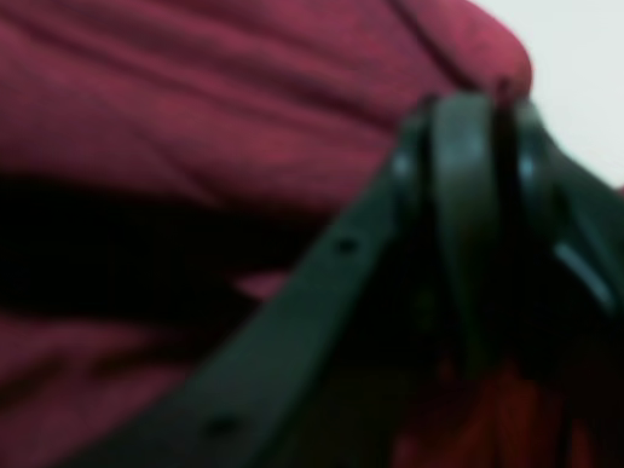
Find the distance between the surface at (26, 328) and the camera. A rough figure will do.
17 centimeters
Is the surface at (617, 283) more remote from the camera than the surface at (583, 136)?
no
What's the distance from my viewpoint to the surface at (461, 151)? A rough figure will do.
9 centimeters
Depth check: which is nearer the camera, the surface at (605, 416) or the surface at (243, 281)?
the surface at (605, 416)
